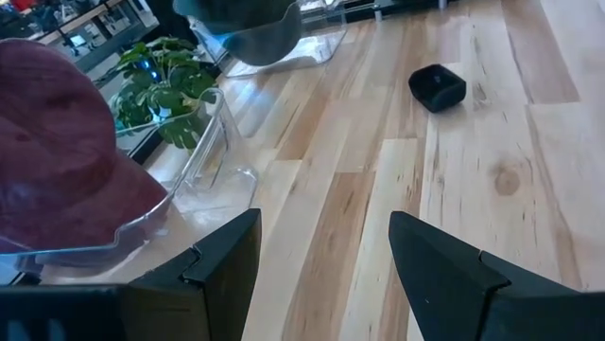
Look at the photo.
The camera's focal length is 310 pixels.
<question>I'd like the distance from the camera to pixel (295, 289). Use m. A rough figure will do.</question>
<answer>0.26 meters.</answer>
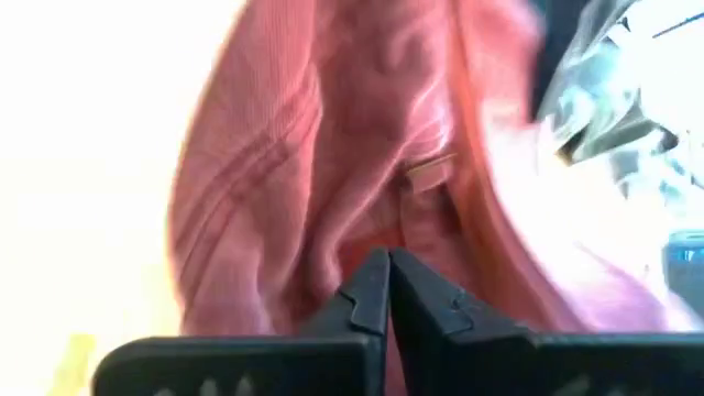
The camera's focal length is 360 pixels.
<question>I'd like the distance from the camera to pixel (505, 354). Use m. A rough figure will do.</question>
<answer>0.04 meters.</answer>
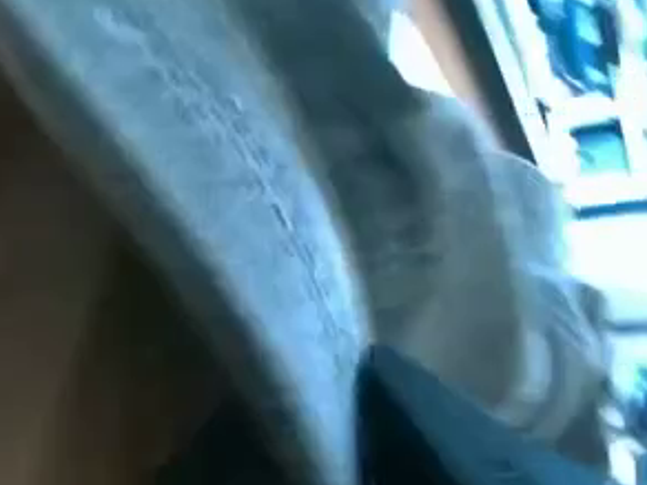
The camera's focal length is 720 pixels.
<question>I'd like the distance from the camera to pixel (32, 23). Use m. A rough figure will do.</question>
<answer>0.07 meters.</answer>
